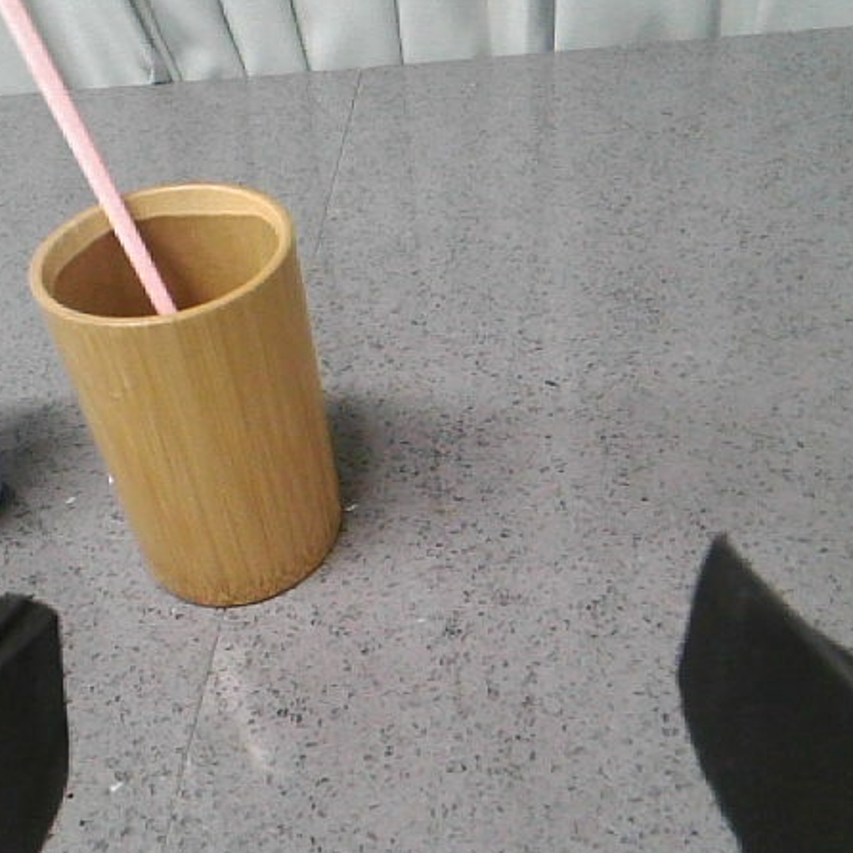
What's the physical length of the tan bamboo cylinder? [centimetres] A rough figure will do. 15 cm
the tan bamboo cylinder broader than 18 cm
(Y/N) N
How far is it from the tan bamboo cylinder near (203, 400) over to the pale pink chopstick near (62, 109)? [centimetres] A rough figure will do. 11 cm
